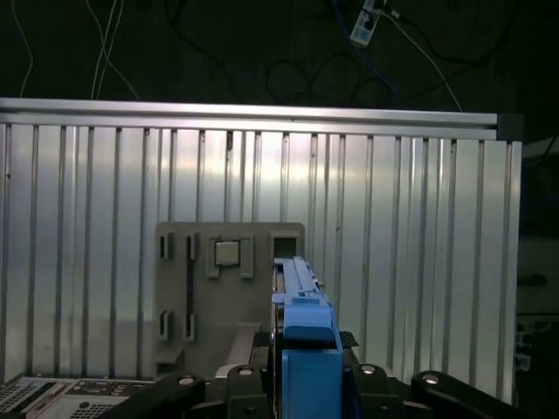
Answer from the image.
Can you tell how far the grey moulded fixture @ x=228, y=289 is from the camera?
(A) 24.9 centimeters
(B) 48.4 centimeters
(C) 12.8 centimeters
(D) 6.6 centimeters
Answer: B
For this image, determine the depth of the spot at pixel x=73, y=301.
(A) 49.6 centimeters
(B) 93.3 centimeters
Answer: A
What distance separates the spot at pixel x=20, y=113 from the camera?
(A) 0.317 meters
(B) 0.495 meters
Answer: B
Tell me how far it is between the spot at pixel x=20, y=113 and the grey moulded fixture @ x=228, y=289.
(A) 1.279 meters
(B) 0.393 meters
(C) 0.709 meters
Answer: B
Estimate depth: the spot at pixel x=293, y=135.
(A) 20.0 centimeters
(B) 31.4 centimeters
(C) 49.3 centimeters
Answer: C
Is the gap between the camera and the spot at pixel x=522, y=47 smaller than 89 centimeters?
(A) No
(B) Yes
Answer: A
